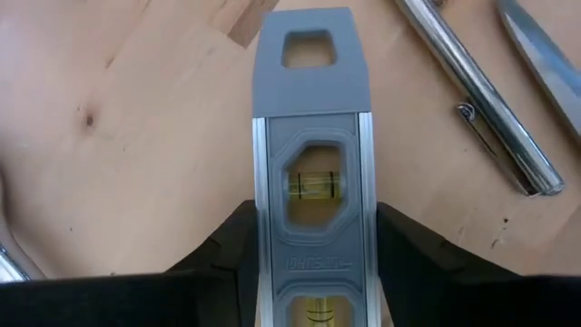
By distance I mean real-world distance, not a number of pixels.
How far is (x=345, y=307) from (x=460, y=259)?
46 millimetres

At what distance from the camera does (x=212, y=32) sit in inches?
4.45

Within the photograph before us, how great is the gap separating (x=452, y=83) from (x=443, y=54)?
1.2 centimetres

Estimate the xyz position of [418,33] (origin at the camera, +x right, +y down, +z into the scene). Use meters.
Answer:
(0.045, -0.048, 0.104)

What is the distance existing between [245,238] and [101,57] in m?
0.10

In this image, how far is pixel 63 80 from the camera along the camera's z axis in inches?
4.61

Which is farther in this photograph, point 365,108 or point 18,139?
point 18,139

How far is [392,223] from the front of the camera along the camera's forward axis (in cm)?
8.5

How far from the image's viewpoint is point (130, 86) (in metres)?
0.12

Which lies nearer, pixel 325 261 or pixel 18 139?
pixel 325 261

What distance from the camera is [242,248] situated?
2.73 inches

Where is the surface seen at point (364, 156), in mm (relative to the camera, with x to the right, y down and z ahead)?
(23, -3, 95)

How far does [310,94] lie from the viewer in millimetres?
97

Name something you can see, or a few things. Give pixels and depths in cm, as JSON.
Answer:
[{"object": "scissor blade", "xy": [545, 50], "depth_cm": 10.0}, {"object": "small grey level", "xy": [312, 173], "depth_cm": 10.2}]

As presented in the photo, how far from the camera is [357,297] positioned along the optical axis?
0.09 meters

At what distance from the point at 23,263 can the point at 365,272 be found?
131 millimetres

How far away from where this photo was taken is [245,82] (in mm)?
112
